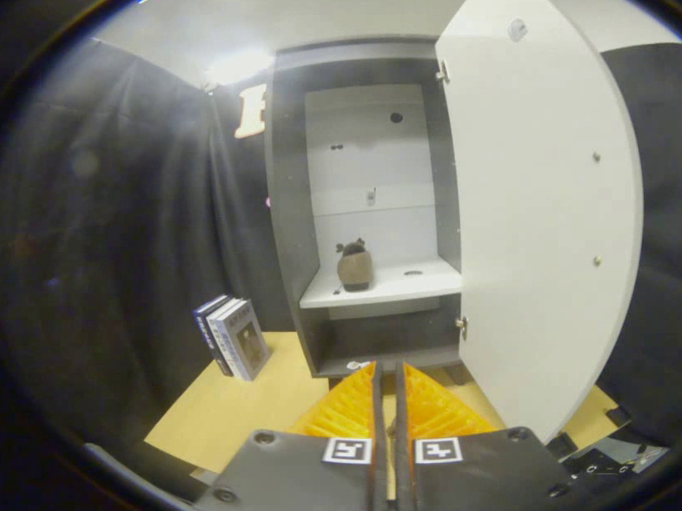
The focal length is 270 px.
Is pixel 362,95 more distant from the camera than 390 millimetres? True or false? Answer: True.
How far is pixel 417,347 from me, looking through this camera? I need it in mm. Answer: The camera is 606 millimetres from pixel 417,347.
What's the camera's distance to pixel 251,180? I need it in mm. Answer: The camera is 1017 millimetres from pixel 251,180.
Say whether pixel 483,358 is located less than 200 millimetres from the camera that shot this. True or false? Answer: False.
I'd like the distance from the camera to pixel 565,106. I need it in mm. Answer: Approximately 148 millimetres.
